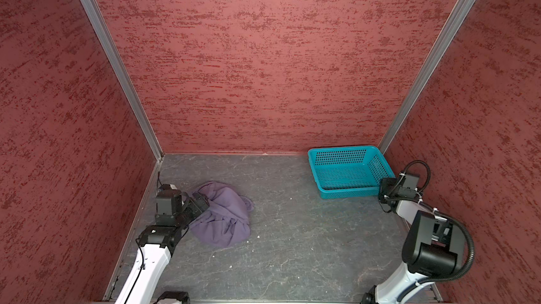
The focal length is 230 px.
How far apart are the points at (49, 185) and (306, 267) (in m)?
0.85
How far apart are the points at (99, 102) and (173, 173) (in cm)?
44.5
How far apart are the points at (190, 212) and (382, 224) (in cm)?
79.7
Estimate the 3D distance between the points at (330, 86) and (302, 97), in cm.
12.0
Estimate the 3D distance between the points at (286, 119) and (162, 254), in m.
0.80
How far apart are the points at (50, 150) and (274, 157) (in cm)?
89.4
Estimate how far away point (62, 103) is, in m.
0.65
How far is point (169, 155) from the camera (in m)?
1.25
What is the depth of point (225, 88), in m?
0.97
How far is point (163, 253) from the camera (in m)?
0.52
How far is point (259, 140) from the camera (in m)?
1.19
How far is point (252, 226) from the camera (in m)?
0.97
